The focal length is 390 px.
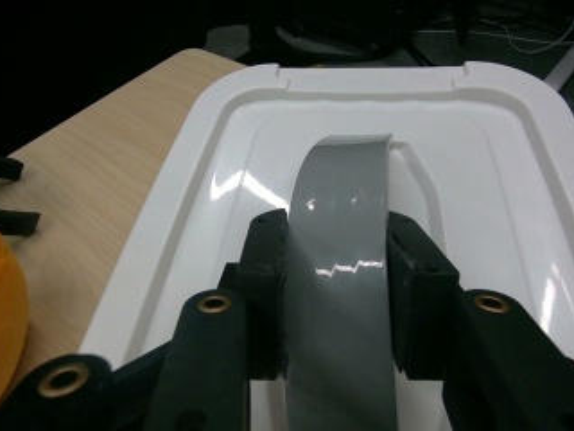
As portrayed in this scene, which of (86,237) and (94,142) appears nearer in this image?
(86,237)

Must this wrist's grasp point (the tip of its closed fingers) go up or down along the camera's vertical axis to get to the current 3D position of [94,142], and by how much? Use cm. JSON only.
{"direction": "up", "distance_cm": 9.5}

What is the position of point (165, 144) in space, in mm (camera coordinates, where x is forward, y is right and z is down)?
(454, -140, -82)

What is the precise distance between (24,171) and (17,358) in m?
0.26

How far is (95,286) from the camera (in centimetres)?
34.0

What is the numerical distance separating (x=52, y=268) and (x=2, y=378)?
118mm

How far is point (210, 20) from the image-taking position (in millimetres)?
1541

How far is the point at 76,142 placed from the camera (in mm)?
471

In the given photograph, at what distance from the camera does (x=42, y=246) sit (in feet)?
1.22

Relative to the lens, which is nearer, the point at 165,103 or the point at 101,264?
the point at 101,264

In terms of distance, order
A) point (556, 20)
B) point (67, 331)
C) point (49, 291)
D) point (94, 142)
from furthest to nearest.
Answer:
point (556, 20) → point (94, 142) → point (49, 291) → point (67, 331)

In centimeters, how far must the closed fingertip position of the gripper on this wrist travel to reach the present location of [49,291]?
32.1

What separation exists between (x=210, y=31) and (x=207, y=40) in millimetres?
56

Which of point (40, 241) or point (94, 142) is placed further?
point (94, 142)

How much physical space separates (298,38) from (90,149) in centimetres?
152.4

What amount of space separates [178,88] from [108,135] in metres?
0.12

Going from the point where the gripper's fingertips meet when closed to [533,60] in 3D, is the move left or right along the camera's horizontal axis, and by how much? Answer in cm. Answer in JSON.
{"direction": "right", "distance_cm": 102.3}

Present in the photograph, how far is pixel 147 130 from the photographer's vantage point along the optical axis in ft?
1.56

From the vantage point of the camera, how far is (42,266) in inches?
14.13

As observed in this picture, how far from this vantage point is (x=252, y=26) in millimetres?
1568

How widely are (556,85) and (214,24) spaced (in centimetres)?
134.6

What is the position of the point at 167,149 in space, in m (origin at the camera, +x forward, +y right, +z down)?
(0.447, -0.136, -0.075)

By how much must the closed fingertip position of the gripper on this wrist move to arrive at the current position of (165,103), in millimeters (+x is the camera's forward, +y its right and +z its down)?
(395, -168, -154)

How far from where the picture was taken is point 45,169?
0.45 metres

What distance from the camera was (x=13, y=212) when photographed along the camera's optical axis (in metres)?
0.36

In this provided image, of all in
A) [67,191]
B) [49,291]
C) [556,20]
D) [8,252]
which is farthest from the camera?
[556,20]

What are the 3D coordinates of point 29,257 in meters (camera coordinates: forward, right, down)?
(0.366, -0.240, 0.039)
